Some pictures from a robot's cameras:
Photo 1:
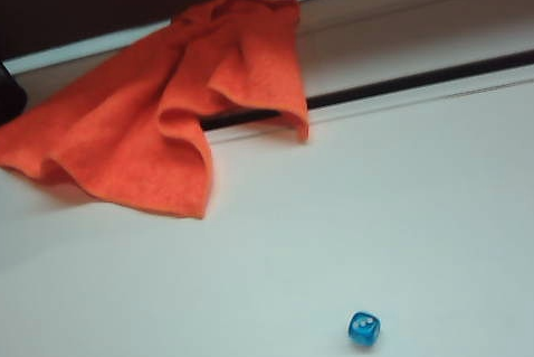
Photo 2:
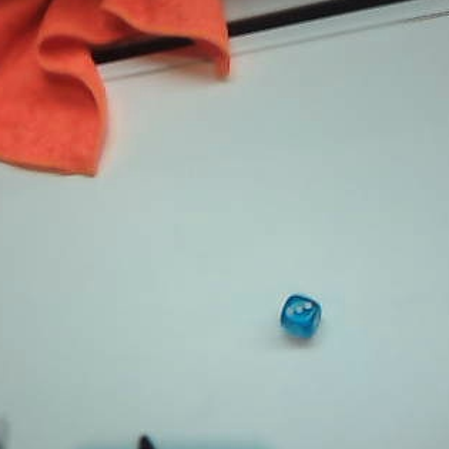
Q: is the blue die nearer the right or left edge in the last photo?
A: right
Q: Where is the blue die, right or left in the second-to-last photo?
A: right
